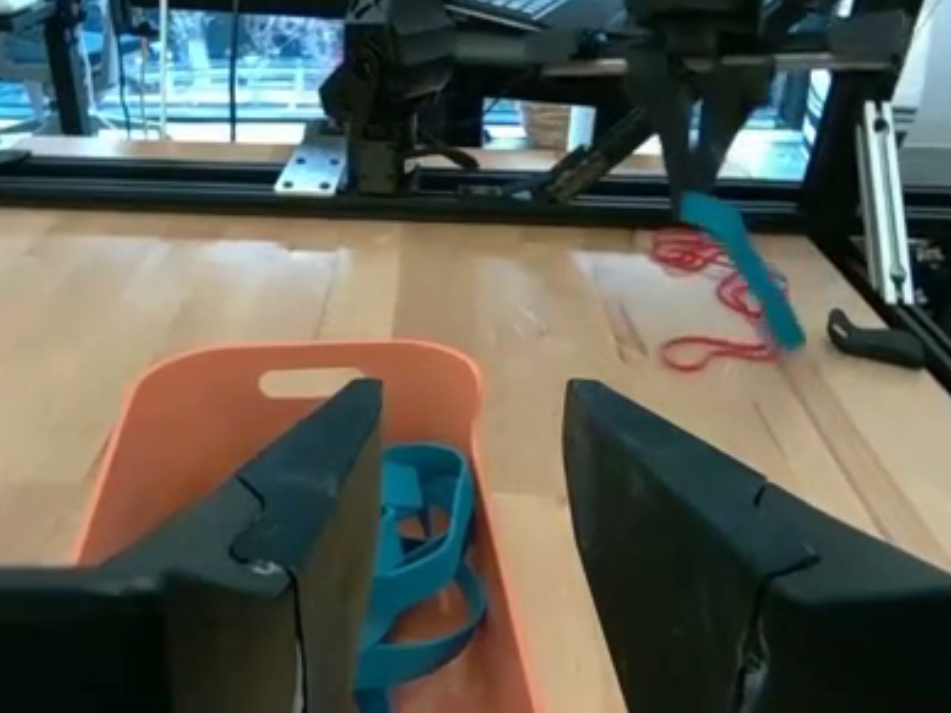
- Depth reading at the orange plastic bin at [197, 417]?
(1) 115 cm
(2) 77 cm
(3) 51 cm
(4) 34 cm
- 4
